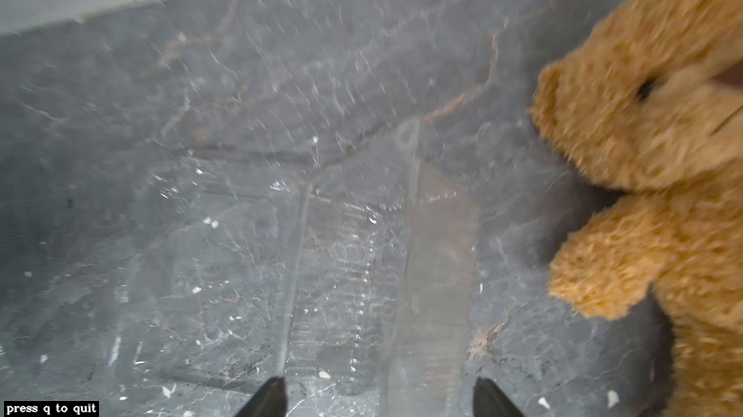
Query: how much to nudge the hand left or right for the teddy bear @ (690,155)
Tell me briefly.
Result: 14.7 centimetres to the right or so.
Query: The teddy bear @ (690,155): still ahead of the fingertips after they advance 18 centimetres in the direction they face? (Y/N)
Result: N
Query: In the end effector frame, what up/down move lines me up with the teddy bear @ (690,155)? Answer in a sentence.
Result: Shift 5.8 centimetres up to line up.
